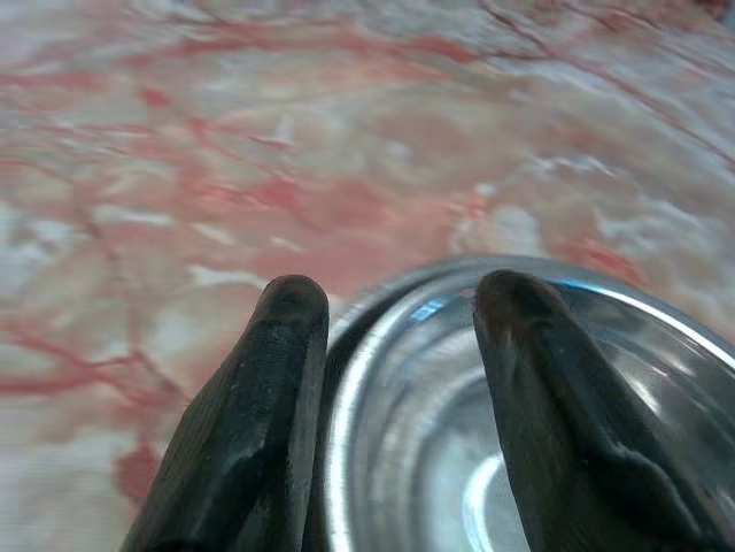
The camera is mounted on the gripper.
The distance between the lens and point (117, 449) is 16 cm.
The camera is separated from point (547, 76) by 43 cm.
Point (448, 188) is at a depth of 29 cm.
